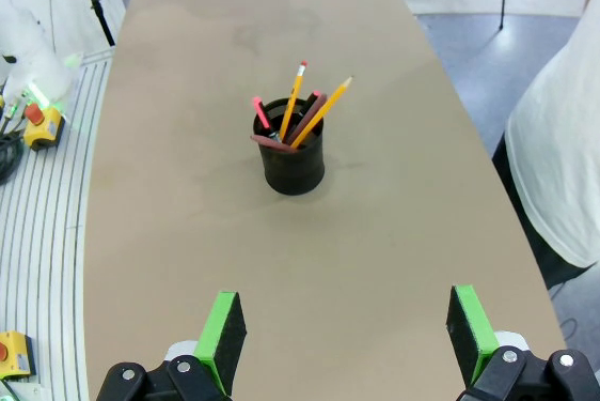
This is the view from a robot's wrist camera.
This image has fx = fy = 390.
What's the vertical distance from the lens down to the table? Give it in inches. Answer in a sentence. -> The camera is at 17.7 inches.
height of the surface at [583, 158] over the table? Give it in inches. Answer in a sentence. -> Its height is 1.8 inches.
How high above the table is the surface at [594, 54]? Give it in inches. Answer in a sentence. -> Its height is 6.6 inches.
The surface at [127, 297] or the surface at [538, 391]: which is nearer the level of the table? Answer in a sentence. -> It's the surface at [127, 297].
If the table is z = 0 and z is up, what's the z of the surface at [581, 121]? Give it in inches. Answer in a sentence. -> Its height is 3.2 inches.
